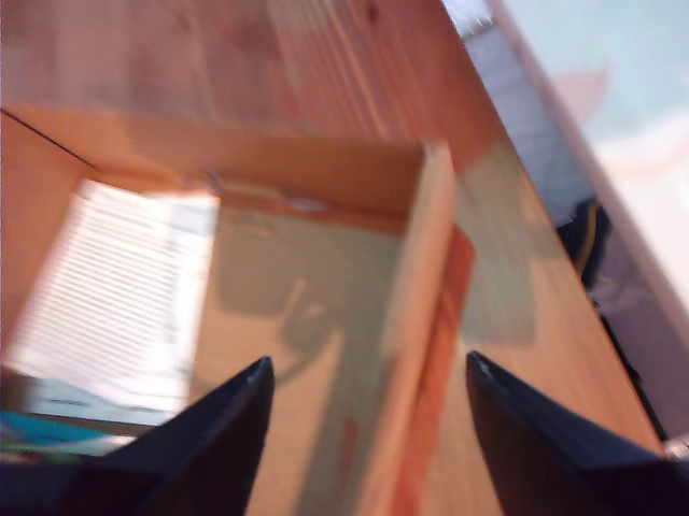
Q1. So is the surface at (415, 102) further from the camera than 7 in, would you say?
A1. Yes.

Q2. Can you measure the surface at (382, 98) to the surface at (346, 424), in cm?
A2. ~15.2 cm.

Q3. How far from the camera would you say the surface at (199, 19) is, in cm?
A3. ~28.5 cm.

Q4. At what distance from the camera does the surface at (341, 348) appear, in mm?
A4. ~205 mm.

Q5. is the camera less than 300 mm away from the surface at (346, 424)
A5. Yes.

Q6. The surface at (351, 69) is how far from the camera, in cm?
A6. ~24.7 cm.

